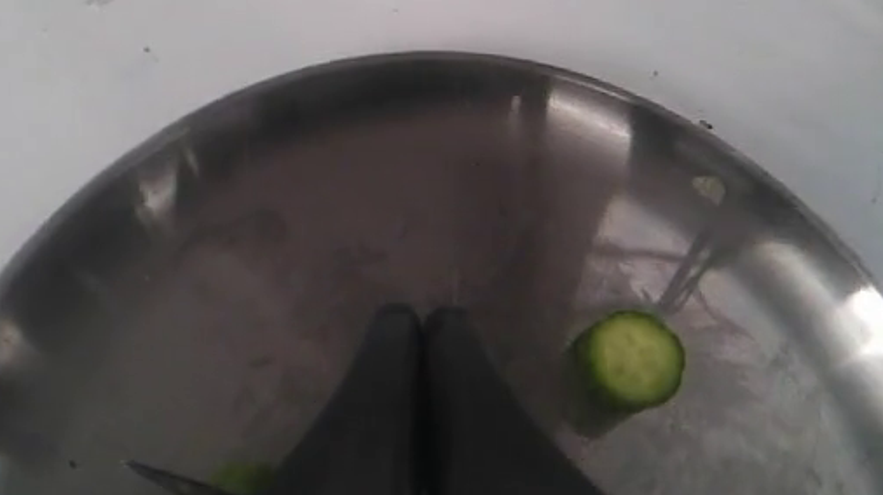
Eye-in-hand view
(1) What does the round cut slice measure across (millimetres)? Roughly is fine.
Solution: I'd put it at 28 mm.
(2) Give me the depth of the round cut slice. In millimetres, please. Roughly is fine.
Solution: 215 mm or so.
